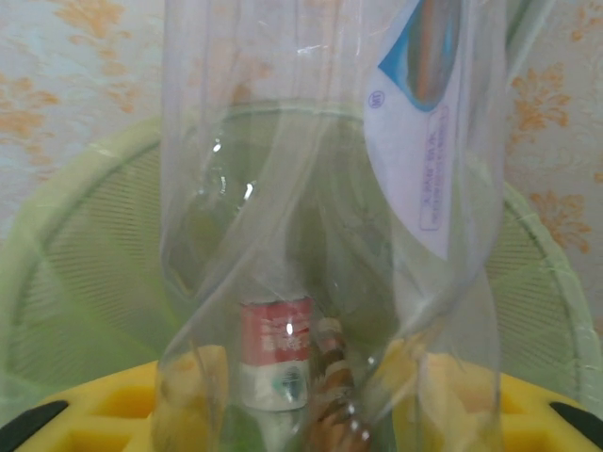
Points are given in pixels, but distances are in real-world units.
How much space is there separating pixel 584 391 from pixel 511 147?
0.22 meters

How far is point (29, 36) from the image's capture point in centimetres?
20.8

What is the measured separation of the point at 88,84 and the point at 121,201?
3.42 inches

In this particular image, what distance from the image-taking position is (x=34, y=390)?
136 millimetres

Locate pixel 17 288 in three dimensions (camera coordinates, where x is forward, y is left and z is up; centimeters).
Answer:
(15.1, 11.9, -2.7)

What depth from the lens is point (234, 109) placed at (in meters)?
0.34

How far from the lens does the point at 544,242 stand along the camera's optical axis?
19.0cm

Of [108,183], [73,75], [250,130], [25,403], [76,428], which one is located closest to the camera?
[76,428]

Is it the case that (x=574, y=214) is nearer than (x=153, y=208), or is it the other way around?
(x=153, y=208)

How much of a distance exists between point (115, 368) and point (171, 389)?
0.545 ft

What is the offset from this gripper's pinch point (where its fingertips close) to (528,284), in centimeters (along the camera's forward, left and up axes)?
(9.9, -11.7, 0.3)

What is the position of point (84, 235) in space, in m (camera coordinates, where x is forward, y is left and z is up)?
(0.191, 0.116, -0.007)

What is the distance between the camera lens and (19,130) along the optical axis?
246mm

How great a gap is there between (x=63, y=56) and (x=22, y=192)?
123 mm

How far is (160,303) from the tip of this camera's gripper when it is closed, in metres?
0.21

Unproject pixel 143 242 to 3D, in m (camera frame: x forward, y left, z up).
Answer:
(0.242, 0.107, -0.013)

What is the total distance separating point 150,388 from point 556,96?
0.31 metres

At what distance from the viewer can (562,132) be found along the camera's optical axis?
0.858 ft

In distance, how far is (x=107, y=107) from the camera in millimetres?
253

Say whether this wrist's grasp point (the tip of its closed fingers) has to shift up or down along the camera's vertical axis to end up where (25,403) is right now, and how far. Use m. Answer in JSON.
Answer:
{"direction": "down", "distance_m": 0.029}

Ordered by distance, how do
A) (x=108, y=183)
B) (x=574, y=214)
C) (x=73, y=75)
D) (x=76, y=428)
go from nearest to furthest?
1. (x=76, y=428)
2. (x=108, y=183)
3. (x=73, y=75)
4. (x=574, y=214)

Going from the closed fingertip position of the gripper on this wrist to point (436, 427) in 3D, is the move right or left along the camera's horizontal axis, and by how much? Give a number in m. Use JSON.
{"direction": "right", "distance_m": 0.022}

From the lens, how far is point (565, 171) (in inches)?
10.44

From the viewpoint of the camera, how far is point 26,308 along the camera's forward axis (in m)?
0.15

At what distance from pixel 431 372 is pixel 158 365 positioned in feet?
0.18

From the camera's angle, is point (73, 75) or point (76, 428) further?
point (73, 75)
